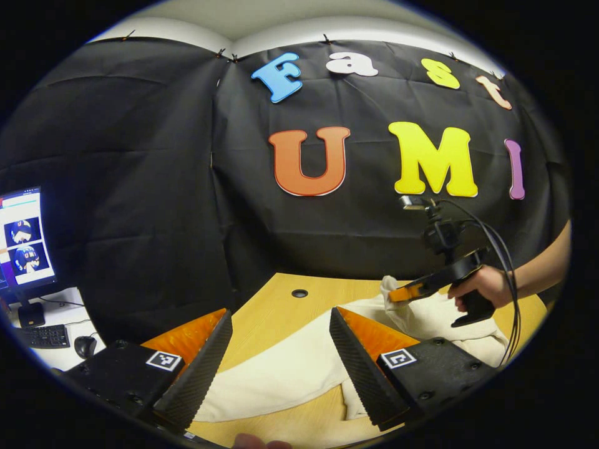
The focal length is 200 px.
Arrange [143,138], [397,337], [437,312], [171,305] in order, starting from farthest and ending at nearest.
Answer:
1. [171,305]
2. [143,138]
3. [437,312]
4. [397,337]

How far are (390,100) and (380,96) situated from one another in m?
0.041

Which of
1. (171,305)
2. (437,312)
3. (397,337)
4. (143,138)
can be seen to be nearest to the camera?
(397,337)

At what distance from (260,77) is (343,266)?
101.4 cm

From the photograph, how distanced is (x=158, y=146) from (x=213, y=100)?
14.32 inches

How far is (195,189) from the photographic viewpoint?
2.248 feet

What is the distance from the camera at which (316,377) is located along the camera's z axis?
242 mm

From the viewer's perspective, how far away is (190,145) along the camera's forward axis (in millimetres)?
646

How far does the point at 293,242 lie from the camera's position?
757mm

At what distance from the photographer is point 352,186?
661mm

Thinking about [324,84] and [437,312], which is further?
[324,84]

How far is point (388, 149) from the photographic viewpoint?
0.598 metres

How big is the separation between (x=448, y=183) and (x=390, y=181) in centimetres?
22.9

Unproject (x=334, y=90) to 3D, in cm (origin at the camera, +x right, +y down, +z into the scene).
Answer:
(15.4, -60.9, 61.7)

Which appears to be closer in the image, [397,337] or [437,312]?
[397,337]

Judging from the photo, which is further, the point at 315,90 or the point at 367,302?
the point at 315,90

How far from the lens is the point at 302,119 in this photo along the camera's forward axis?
678mm

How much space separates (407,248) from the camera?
2.101ft

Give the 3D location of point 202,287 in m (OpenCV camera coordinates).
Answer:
(-0.395, 0.297, 0.712)

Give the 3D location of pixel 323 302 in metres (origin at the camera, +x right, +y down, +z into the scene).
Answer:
(0.071, 0.246, 0.519)

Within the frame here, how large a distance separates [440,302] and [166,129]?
3.628 feet

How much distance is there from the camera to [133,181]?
49.8 centimetres

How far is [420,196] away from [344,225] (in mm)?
303
